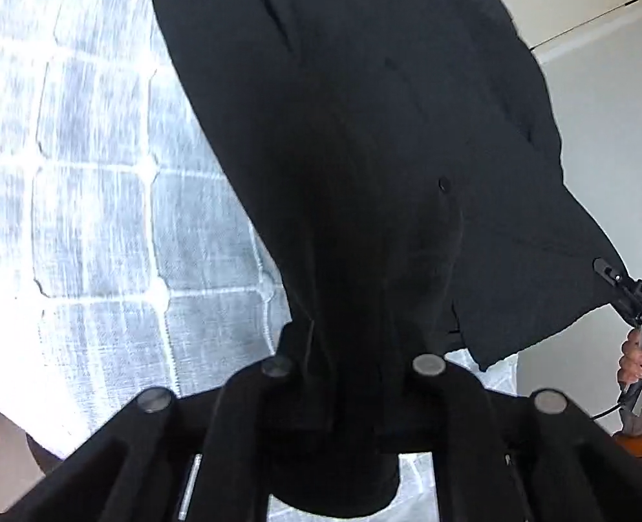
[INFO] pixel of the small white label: Small white label not found
[INFO] the point at 68,75 depth: 0.153 m
[INFO] the white bed at 42,105 distance from lens: 0.143 m
